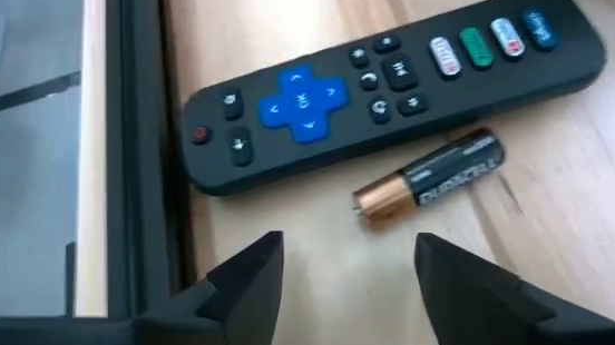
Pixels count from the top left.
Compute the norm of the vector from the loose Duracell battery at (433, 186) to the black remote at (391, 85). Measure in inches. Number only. 1.3
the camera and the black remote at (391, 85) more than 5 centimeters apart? yes
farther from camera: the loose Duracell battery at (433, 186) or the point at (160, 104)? point at (160, 104)
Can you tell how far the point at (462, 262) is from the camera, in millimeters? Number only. 79
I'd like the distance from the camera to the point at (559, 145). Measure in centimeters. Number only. 11.7
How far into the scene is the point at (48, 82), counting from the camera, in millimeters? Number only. 1302
